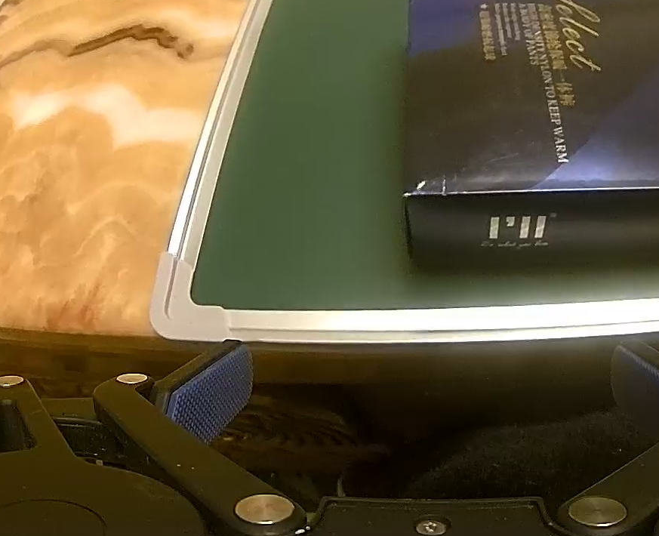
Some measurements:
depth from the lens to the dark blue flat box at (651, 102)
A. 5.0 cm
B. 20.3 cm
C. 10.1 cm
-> B.
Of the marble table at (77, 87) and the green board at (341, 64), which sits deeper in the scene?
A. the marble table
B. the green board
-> A.
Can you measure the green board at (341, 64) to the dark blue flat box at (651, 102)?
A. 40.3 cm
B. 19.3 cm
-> B.
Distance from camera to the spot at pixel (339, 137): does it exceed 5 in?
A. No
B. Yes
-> B.
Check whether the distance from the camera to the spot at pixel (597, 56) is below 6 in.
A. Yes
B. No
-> B.
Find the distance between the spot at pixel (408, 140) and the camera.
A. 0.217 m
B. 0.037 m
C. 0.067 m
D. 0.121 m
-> A.
